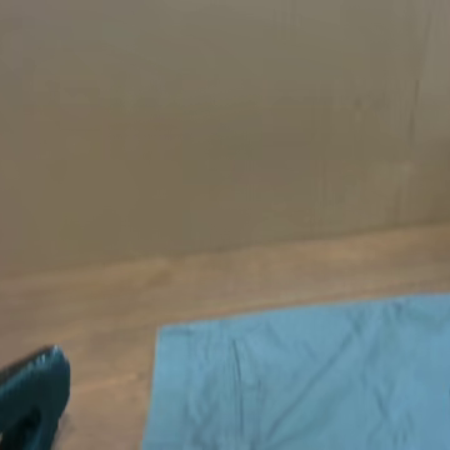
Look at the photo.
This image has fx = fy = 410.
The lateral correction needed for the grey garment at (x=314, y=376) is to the right.
